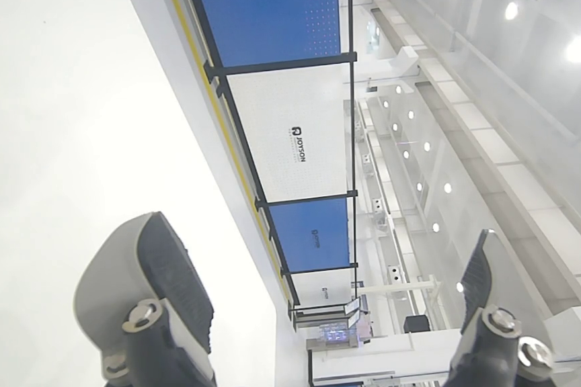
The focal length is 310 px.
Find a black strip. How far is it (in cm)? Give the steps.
Location: (341, 58)
Edges: (213, 73), (356, 56)
Size in pixels = sqrt((356 - 213)^2 + (73 - 56)^2) = 144 px
Physical size: about 100.1 cm
Depth = focal length * physical size / size in pixels = 310 * 100.1 / 144 = 215.5 cm
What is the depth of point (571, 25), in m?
3.02
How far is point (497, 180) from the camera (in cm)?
412.1
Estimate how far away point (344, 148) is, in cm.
244.8
